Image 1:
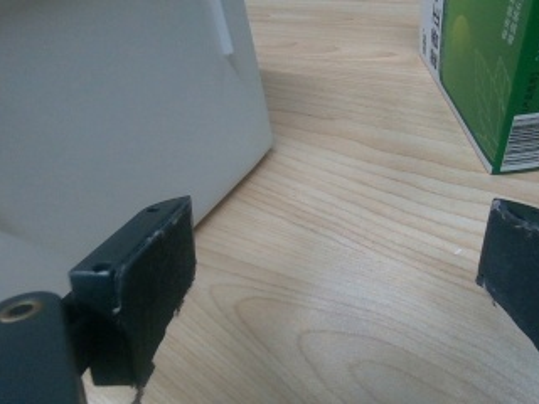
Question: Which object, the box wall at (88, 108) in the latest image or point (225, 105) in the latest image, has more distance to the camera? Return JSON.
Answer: {"estimate": "point (225, 105) in the latest image"}

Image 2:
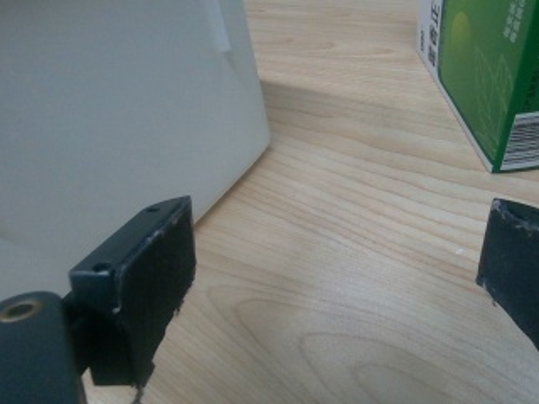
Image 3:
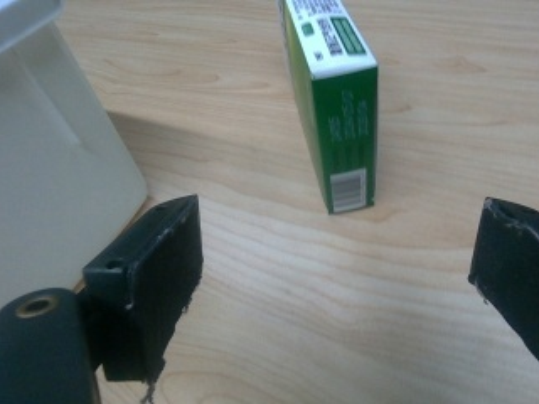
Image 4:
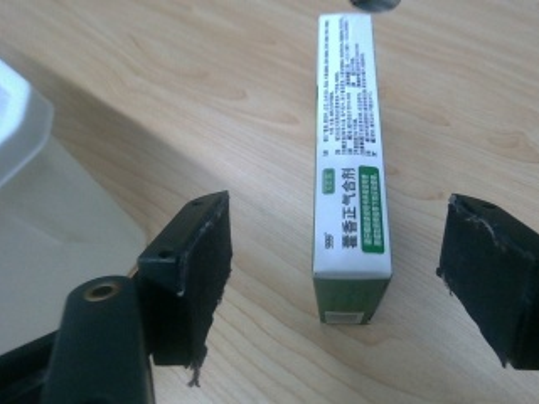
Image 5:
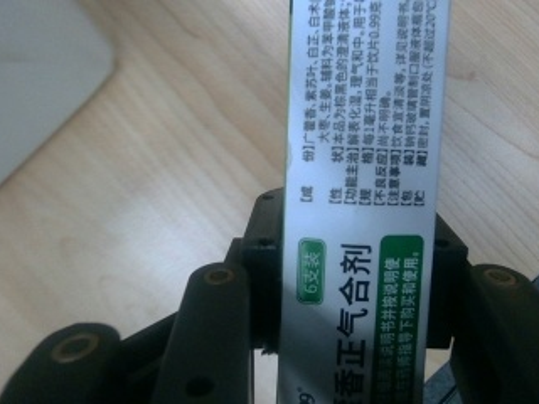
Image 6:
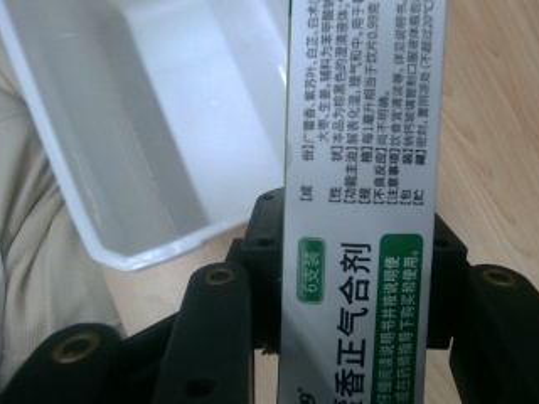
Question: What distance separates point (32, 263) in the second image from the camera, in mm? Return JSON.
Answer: {"estimate_mm": 117}

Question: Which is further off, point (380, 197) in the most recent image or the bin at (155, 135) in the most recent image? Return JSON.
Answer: {"estimate": "bin at (155, 135) in the most recent image"}

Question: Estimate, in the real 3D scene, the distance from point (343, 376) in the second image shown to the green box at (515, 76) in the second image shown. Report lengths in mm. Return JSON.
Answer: {"estimate_mm": 127}

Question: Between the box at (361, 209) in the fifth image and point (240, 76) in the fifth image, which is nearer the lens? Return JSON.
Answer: {"estimate": "box at (361, 209) in the fifth image"}

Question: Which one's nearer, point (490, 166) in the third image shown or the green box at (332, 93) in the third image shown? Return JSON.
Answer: {"estimate": "green box at (332, 93) in the third image shown"}

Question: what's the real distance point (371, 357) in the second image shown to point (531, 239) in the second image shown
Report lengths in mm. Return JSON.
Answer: {"estimate_mm": 69}

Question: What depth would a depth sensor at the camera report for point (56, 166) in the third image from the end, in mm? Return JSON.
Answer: {"estimate_mm": 149}

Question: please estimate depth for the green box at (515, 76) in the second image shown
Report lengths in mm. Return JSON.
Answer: {"estimate_mm": 131}

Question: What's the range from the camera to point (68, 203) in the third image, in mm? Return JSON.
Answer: {"estimate_mm": 185}

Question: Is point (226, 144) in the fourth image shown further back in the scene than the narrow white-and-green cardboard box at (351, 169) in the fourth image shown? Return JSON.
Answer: {"estimate": true}

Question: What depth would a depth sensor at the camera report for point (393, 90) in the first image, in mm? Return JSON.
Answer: {"estimate_mm": 237}

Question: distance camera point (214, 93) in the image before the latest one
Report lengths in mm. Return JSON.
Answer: {"estimate_mm": 201}

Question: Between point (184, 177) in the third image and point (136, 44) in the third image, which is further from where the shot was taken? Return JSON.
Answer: {"estimate": "point (136, 44) in the third image"}

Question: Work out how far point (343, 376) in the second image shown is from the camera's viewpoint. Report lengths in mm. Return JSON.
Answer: {"estimate_mm": 119}

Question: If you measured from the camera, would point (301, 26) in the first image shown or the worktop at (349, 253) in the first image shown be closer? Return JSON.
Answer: {"estimate": "worktop at (349, 253) in the first image shown"}

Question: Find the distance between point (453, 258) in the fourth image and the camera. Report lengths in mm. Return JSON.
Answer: {"estimate_mm": 90}

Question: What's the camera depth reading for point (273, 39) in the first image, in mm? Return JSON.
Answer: {"estimate_mm": 338}

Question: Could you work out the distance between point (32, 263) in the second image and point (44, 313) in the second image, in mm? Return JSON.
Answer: {"estimate_mm": 66}

